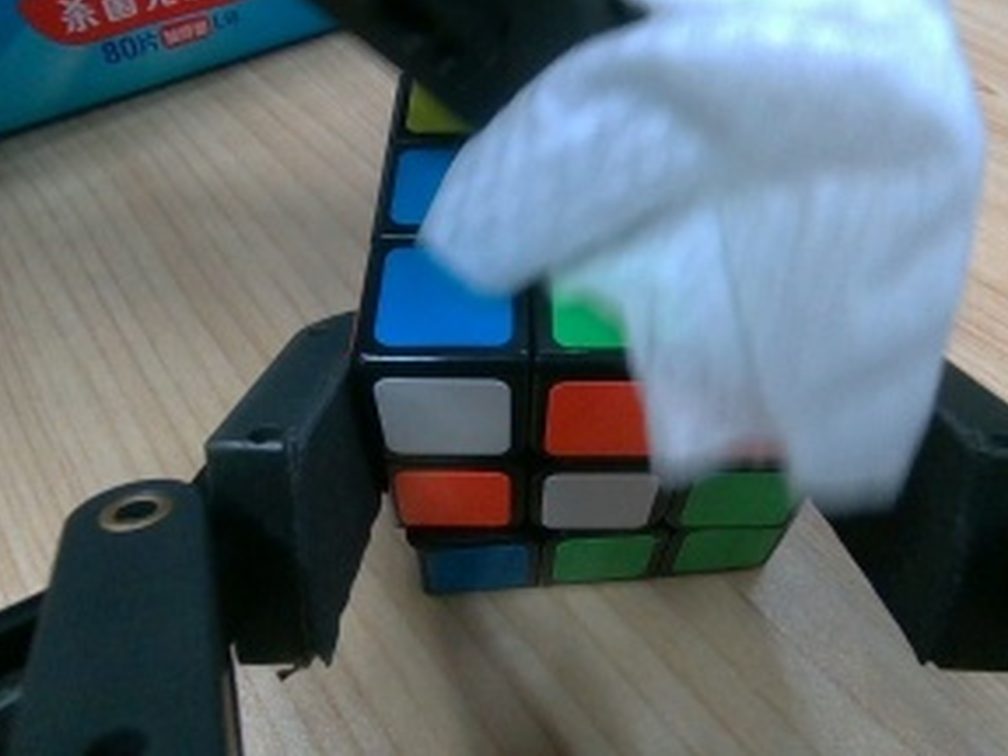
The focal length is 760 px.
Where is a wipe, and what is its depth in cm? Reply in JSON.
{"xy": [757, 180], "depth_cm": 6.5}
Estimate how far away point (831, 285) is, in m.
0.06
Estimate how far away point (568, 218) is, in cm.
7.4
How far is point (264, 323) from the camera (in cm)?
15.4
